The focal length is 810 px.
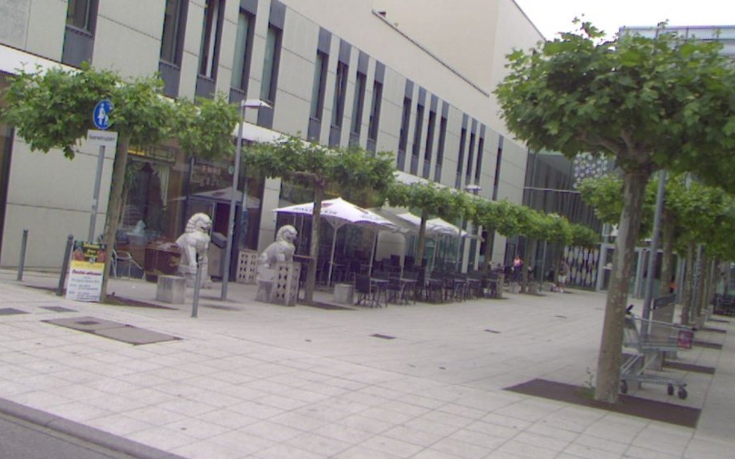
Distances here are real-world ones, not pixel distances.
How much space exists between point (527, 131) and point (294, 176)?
11268 mm

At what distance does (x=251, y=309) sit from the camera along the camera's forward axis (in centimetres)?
1559

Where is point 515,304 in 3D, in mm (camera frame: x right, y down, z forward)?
(5486, 2719, 30977)

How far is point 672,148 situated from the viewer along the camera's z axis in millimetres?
8923

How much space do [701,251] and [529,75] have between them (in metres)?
19.7

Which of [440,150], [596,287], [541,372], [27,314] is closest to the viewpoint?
[27,314]

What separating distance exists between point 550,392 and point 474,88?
3366 centimetres

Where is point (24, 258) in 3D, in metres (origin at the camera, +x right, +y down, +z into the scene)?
(-6.06, 0.50, 13.74)

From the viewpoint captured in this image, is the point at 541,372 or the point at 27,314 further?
the point at 541,372

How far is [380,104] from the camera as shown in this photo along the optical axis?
31678 mm

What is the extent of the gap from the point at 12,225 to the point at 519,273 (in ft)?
119

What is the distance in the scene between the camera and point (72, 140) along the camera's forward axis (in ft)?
39.2

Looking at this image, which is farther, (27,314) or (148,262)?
(148,262)

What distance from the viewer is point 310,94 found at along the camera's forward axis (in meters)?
26.4

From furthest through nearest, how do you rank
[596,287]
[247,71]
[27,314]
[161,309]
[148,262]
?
1. [596,287]
2. [247,71]
3. [148,262]
4. [161,309]
5. [27,314]

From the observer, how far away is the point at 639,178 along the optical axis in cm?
992

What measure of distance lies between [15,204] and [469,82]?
2909 centimetres

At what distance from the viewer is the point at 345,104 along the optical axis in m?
28.8

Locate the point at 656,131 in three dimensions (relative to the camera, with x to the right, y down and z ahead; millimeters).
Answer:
(2927, -963, 8581)

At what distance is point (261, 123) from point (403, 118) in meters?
11.2

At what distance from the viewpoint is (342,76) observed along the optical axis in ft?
95.2

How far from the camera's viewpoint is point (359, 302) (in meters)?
22.1

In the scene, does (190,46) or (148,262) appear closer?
(148,262)
